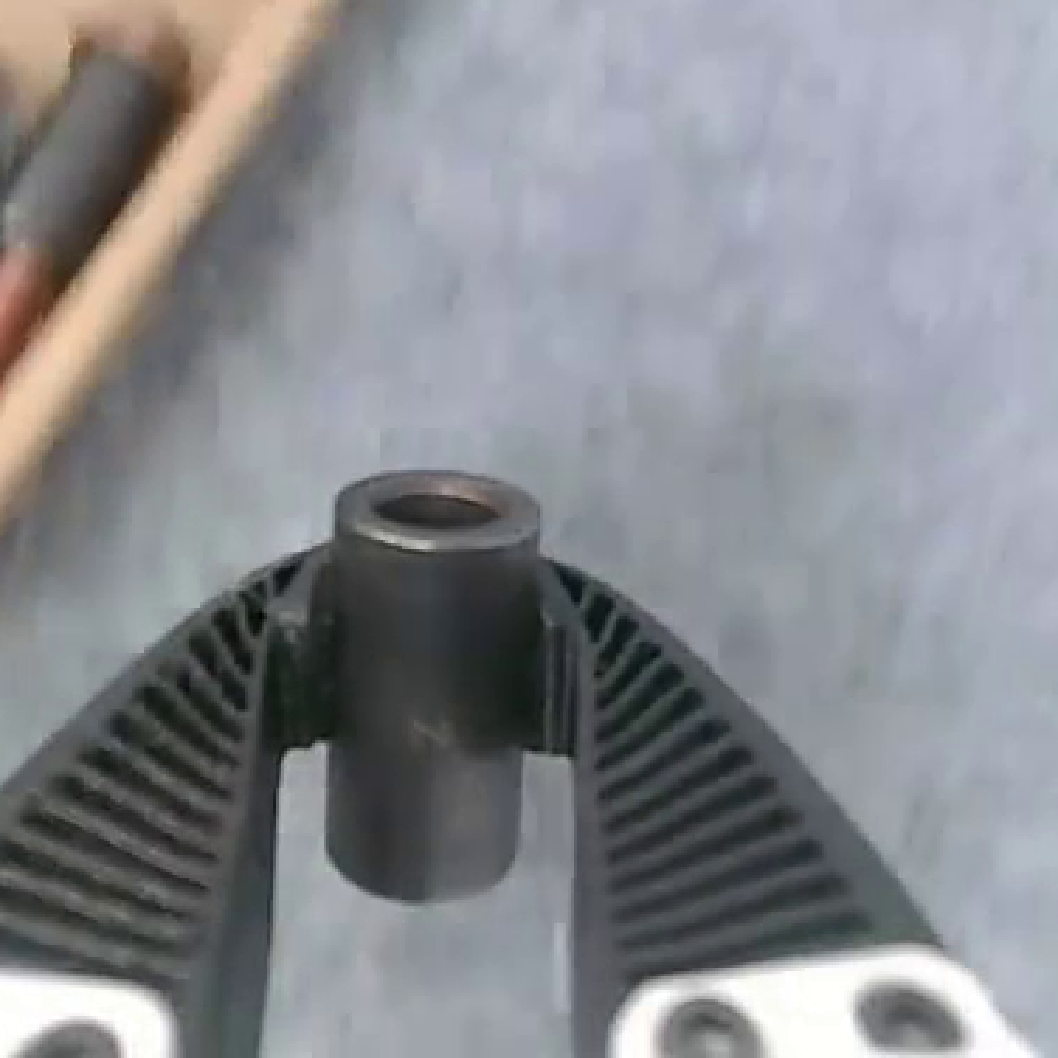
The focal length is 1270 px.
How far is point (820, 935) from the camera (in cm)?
8.1
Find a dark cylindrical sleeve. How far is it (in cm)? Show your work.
Pixel: (429, 668)
Edge pixels: (314, 683), (545, 689)
Size in pixels = √((545 − 314)² + (689 − 683)²) = 231 px
Actual size ≈ 2.1 cm
Distance from the camera = focal length × actual size / size in pixels = 1270 × 2.1 / 231 = 11.5 cm
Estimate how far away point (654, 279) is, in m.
0.25
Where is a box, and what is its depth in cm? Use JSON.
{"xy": [170, 187], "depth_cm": 18.0}
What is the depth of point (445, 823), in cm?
11.4
